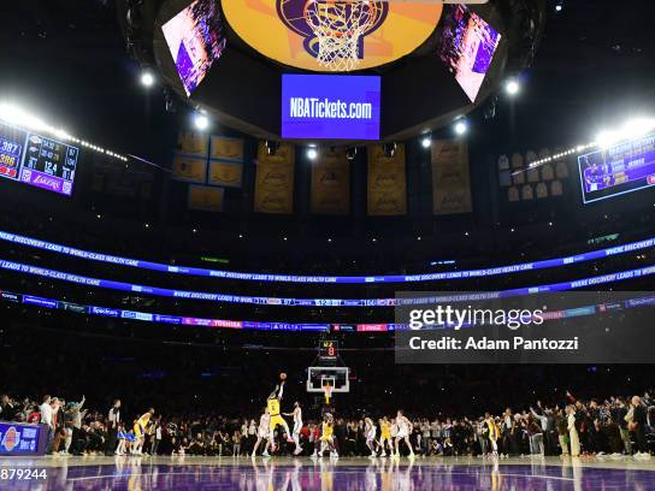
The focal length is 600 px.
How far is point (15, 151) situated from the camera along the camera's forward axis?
93.9ft

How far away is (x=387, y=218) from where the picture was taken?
3943 centimetres

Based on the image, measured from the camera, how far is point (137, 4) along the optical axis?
1446 cm

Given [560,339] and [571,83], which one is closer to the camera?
[571,83]

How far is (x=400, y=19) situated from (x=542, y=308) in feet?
77.4

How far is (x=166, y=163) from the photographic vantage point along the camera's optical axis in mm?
35738

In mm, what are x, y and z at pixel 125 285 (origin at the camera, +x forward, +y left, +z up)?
(35461, 11817, -2363)

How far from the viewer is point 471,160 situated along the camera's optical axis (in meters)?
36.7

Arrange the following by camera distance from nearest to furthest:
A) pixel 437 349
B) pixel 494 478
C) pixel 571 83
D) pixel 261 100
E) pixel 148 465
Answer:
pixel 494 478
pixel 148 465
pixel 261 100
pixel 571 83
pixel 437 349

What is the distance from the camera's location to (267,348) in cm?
3763

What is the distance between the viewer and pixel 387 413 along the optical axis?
34712 mm

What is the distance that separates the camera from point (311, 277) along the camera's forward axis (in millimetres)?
38533

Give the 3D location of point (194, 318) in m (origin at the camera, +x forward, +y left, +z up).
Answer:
(36.92, 8.12, -4.44)

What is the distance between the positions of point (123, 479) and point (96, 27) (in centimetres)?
1826

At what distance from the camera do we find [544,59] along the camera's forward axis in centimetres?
2351

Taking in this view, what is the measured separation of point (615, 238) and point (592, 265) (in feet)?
6.44

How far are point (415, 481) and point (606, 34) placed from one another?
61.5ft

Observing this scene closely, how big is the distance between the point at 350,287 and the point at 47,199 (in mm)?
18900

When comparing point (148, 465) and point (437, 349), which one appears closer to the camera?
point (148, 465)

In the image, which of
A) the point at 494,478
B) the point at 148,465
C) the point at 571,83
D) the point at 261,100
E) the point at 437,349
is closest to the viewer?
the point at 494,478

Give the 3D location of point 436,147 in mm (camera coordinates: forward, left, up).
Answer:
(33956, -6120, 5512)

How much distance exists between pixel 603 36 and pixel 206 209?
22.5m
